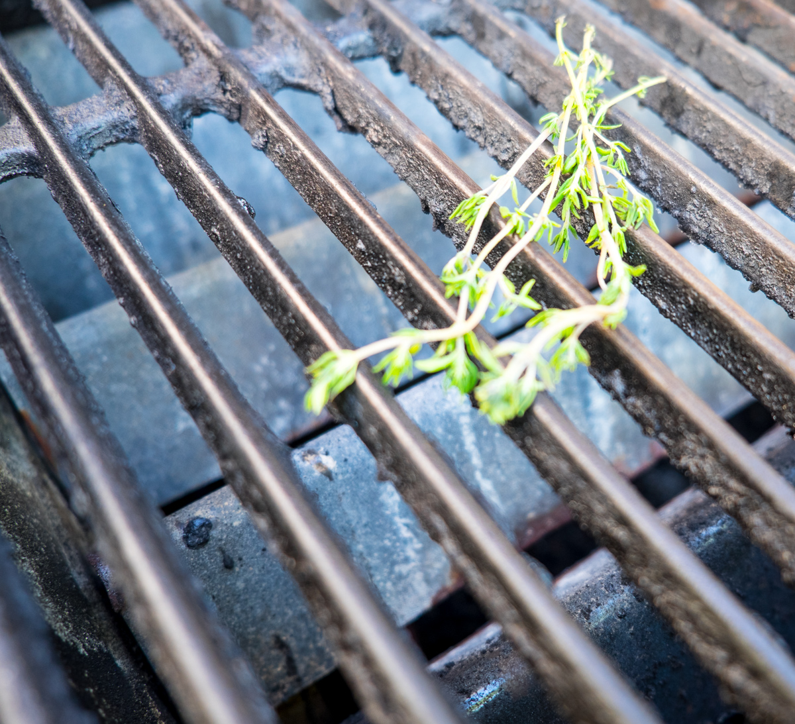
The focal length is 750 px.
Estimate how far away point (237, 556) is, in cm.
18.7
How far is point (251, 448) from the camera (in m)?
0.132
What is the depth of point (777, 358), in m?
0.143
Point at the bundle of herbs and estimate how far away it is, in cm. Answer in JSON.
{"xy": [480, 285], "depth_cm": 13.7}
